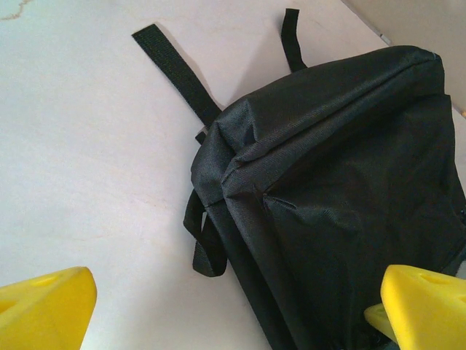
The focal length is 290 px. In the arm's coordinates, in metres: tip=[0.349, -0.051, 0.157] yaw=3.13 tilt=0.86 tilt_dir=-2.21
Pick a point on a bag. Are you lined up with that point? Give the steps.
Bag: pixel (325, 181)
Going straight down, the gripper lands at: (129, 257)
Offset right in the image ≈ 0.115 m
Offset up in the image ≈ 0.052 m
Image right, in the arm's axes = (cos(yaw), sin(yaw)) = (cos(3.13), sin(3.13)) = (-1.000, 0.012)
Image up, in the arm's axes = (-sin(yaw), cos(yaw)) = (-0.012, -1.000)
Move = offset right · image right + offset up · image up = 0.115 · (-1.000, 0.012) + 0.052 · (-0.012, -1.000) = (-0.116, -0.051) m
Target = tip + move = (0.349, -0.051) + (-0.116, -0.051) = (0.233, -0.102) m
Length of the move = √((-0.116)² + (-0.051)²) = 0.127 m
Lined up (within 0.02 m)? 0.127 ≥ 0.02, so no
